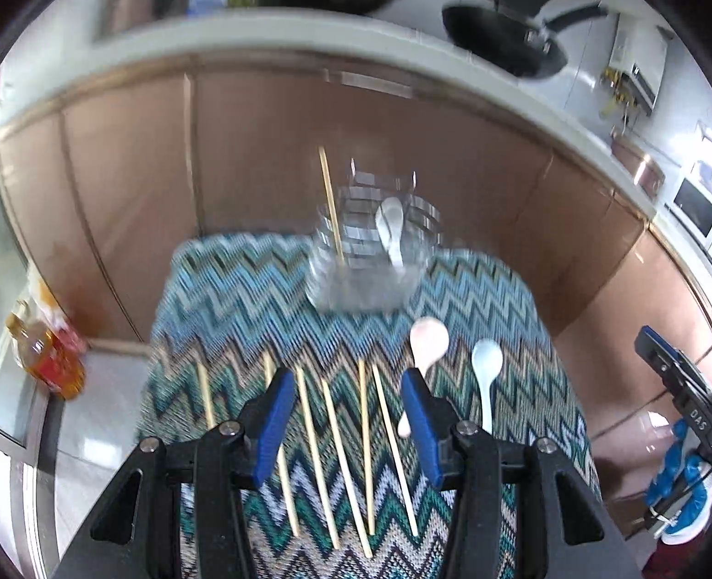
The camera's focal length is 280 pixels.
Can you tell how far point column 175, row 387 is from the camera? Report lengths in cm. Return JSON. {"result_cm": 23.3}
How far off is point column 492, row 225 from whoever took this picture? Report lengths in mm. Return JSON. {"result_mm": 481}
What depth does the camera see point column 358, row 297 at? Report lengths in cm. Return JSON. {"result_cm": 33.4}
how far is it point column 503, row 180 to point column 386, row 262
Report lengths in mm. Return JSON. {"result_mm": 289}
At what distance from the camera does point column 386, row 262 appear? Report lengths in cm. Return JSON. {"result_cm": 30.2}
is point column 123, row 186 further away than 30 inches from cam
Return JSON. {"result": false}
